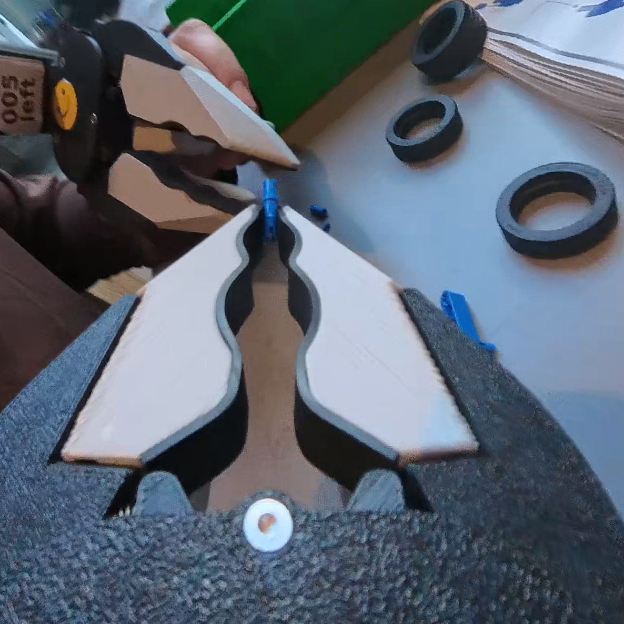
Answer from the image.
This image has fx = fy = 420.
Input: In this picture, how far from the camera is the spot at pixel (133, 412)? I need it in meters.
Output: 0.070 m
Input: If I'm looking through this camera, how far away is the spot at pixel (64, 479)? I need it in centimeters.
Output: 6.1 cm
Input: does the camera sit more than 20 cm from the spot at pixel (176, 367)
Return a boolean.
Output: False
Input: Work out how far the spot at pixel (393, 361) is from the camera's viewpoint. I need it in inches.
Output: 3.3 in
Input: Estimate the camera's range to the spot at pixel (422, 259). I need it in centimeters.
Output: 22.1 cm
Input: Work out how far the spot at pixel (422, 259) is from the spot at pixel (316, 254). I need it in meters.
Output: 0.125 m
